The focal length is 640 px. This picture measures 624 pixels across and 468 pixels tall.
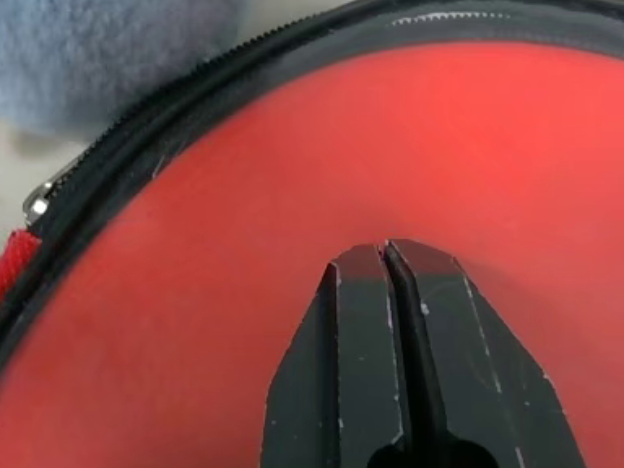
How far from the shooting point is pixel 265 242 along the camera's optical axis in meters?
0.111

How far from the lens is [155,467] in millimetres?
96

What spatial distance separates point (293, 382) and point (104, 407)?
4.6 cm

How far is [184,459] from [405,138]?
6.7 centimetres

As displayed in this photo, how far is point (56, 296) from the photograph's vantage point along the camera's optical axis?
4.31 inches

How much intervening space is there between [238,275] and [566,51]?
3.08 inches

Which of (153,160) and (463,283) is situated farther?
(153,160)

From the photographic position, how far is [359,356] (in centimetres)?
7.0

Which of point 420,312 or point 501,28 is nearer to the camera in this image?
point 420,312

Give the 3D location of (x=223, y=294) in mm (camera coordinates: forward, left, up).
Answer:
(108, 15, -10)

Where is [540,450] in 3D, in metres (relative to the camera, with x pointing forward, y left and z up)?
(0.062, -0.021, -0.020)

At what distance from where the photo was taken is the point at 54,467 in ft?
0.324

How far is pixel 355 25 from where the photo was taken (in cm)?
13.1

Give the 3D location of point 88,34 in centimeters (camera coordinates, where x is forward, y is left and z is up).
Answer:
(11.5, 4.1, 3.7)

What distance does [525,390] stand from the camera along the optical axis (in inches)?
2.64

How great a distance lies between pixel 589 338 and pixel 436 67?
2.32 inches

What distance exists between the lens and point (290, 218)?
0.112 metres

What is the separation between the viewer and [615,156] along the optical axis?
0.376 feet

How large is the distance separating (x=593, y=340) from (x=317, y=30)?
0.077 meters

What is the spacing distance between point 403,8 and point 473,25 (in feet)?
0.050
